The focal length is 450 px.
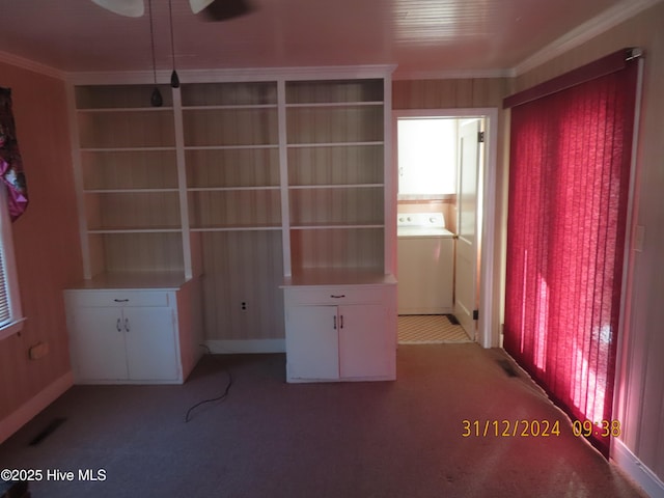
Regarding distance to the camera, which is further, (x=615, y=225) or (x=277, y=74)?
(x=277, y=74)

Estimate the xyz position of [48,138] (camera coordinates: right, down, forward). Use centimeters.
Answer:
(-195, -76, 308)

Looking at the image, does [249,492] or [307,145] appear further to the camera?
[307,145]

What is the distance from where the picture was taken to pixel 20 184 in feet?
8.58

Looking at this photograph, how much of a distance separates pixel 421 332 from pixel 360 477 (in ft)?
7.24

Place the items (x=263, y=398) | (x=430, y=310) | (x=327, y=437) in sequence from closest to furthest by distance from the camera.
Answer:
1. (x=327, y=437)
2. (x=263, y=398)
3. (x=430, y=310)

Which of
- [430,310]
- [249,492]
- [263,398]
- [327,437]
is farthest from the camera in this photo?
[430,310]

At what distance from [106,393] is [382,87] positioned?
3.03 meters

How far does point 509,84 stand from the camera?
11.6ft

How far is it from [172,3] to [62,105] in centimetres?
176

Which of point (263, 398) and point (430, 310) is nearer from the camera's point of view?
point (263, 398)

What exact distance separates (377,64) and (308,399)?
2.39 metres

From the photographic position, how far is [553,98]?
2.77m

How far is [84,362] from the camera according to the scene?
3.29 m

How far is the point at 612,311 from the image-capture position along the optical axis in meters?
2.23

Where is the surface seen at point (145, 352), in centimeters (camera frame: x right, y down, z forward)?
(-135, 75, 326)

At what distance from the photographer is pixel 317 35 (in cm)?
251

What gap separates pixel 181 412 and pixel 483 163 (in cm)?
294

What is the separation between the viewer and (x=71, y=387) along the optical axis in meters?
3.27

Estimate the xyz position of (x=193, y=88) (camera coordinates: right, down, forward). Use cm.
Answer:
(-110, -127, 356)

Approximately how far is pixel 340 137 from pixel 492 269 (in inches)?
65.3

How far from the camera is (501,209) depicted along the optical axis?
3.66m

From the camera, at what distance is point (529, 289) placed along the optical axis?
3193 mm
